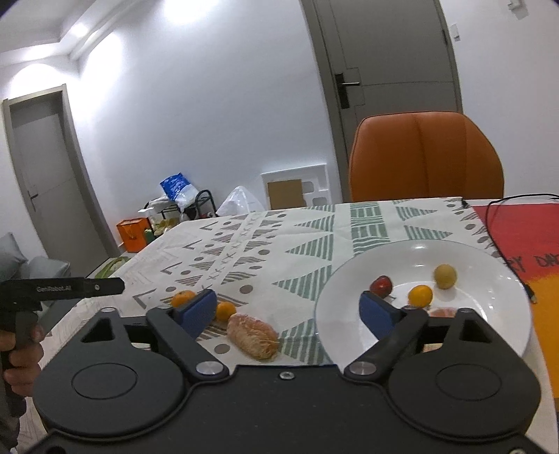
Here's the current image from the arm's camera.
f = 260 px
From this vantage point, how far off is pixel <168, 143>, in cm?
The depth is 193.4 centimeters.
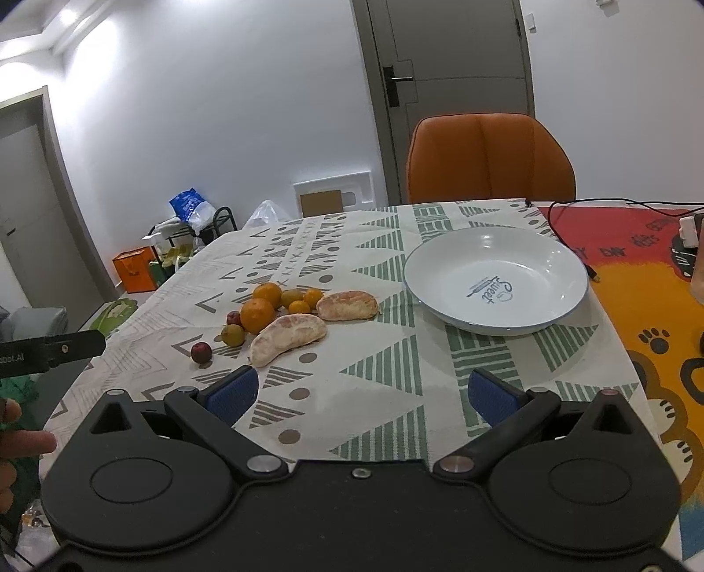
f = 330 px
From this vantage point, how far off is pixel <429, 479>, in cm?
The depth is 5.2 centimeters.
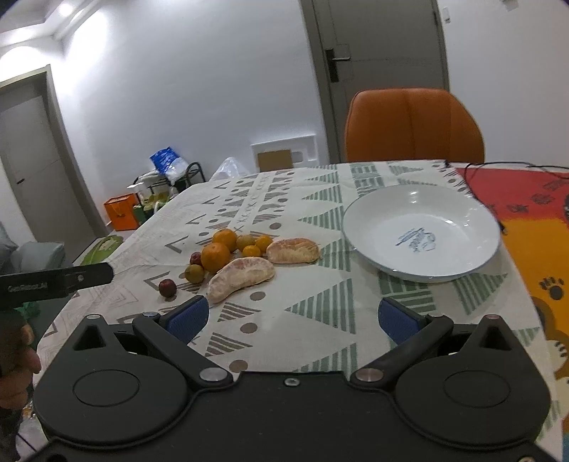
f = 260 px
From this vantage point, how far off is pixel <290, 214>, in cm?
The depth is 44.1 centimeters.
